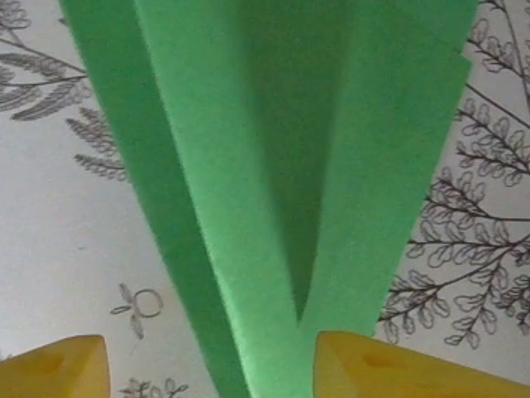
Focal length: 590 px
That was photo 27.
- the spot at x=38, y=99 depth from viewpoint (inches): 4.7
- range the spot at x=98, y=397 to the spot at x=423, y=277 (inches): 2.7
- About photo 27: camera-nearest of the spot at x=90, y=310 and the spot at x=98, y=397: spot at x=98, y=397
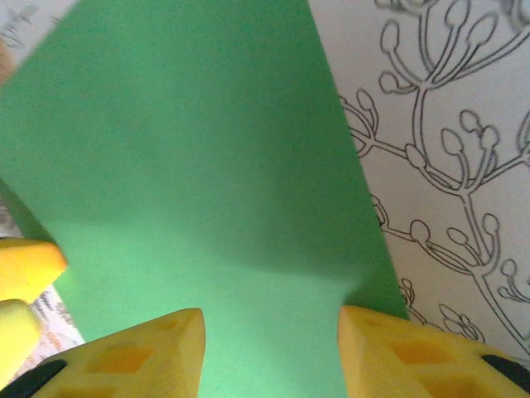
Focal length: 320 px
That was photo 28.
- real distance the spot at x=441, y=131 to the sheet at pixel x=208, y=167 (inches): 2.4
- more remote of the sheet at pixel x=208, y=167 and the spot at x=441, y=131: sheet at pixel x=208, y=167
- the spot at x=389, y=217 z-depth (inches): 3.0
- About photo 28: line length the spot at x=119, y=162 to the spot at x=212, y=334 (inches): 3.0
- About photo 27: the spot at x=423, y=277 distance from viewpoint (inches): 4.8
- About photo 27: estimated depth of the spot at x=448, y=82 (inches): 4.8
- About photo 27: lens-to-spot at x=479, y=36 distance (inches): 4.9
